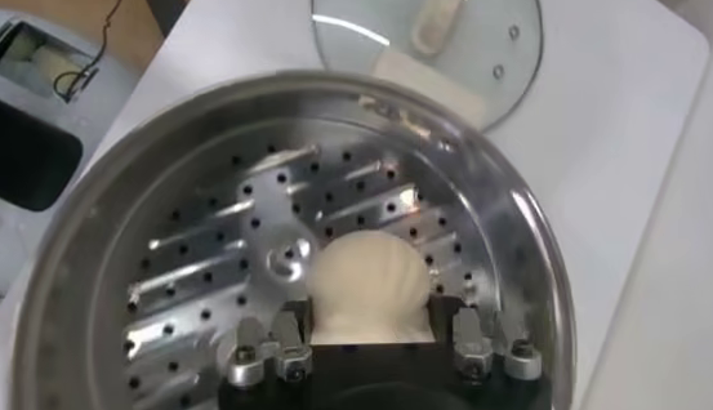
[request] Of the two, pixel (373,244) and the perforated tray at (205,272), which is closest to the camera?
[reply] Pixel (373,244) is the nearer one.
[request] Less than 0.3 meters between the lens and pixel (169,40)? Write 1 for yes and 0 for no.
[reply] 0
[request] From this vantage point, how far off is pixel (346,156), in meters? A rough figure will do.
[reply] The depth is 0.31 meters.
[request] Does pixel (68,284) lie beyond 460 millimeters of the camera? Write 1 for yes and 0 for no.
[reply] 0
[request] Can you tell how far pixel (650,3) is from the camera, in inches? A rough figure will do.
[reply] It's roughly 22 inches from the lens.
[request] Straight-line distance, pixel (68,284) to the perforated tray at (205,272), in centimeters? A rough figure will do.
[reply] About 8 centimeters.
